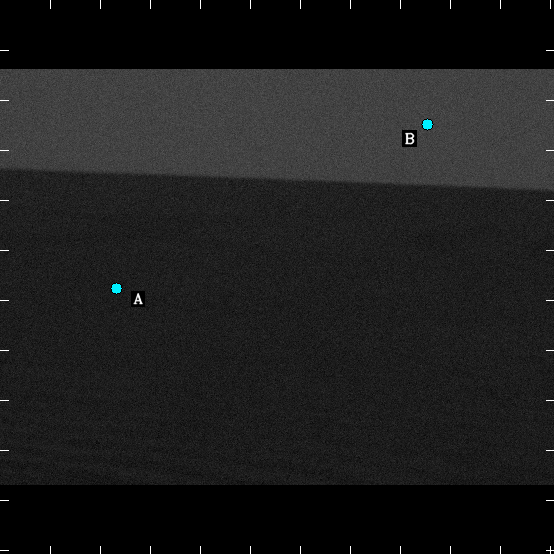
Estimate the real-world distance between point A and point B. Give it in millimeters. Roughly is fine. 274 mm
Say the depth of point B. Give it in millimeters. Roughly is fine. 592 mm
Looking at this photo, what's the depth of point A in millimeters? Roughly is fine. 503 mm
